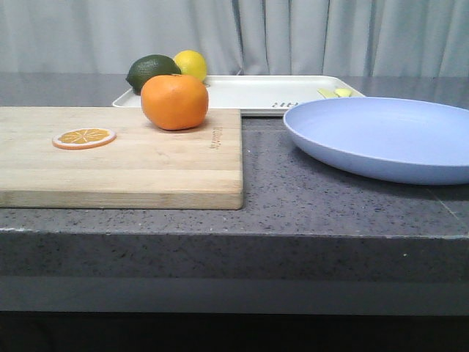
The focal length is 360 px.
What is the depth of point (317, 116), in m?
0.45
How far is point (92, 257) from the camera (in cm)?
25.5
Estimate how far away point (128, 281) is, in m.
0.29
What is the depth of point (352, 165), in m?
0.29
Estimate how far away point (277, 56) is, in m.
0.81
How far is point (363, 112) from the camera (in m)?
0.47
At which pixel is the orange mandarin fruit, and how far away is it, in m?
(168, 101), 0.367 m
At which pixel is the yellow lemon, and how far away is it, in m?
(190, 62), 0.644 m
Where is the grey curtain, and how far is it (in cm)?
(232, 37), 79.1 cm
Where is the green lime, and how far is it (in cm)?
(146, 67), 58.9 cm
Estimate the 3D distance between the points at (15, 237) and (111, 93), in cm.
68.4
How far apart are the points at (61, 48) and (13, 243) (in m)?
0.70
